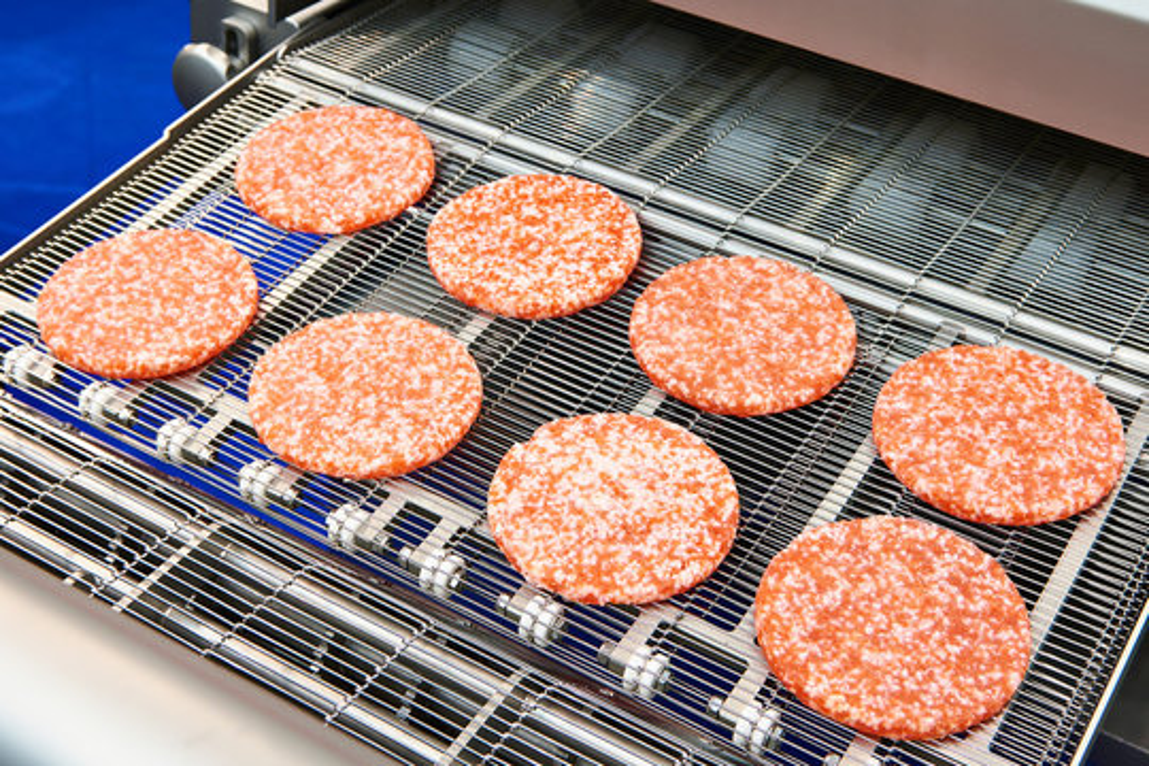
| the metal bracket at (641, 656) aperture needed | 28 millimeters. |
